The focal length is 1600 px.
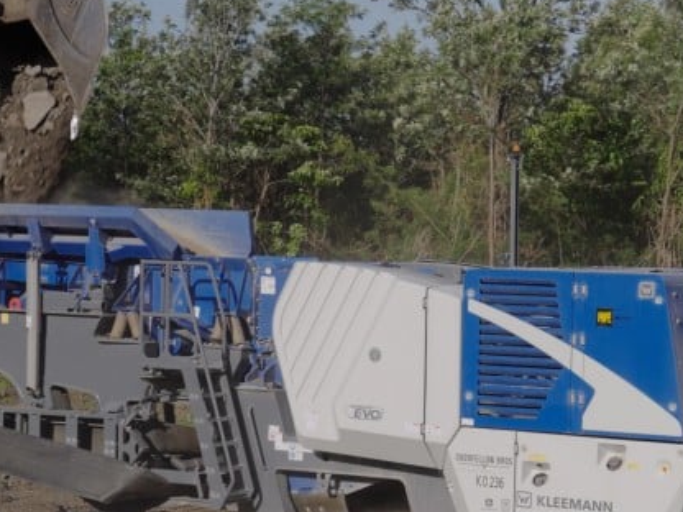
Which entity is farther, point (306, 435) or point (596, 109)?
point (596, 109)

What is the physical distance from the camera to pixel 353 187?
28724mm

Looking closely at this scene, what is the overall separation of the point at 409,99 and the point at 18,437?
18.7m

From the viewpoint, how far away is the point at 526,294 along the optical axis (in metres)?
10.5

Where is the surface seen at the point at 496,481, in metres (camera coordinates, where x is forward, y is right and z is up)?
(10.55, 1.03, -1.49)

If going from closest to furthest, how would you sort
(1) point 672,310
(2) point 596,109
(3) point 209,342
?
(1) point 672,310, (3) point 209,342, (2) point 596,109

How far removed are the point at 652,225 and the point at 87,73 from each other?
15.3 metres

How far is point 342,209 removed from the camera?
92.9ft

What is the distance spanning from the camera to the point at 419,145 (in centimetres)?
3081

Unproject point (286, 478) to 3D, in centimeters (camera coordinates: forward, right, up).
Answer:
(1171, -40, -163)

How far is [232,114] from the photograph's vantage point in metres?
27.4

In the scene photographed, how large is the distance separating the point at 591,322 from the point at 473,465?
1.26 metres

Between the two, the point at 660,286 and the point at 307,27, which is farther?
the point at 307,27

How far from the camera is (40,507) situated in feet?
47.5

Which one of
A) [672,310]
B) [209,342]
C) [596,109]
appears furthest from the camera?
[596,109]

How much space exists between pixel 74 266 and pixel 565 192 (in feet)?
50.1

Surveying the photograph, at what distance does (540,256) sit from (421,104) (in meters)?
3.27

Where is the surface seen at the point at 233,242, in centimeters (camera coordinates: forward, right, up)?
(1207, -80, 10)

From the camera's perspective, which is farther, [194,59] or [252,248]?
[194,59]

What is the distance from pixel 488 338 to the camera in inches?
416

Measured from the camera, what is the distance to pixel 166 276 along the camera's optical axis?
11.9 m

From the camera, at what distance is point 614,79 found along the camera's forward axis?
26780mm

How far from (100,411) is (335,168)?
51.7 feet
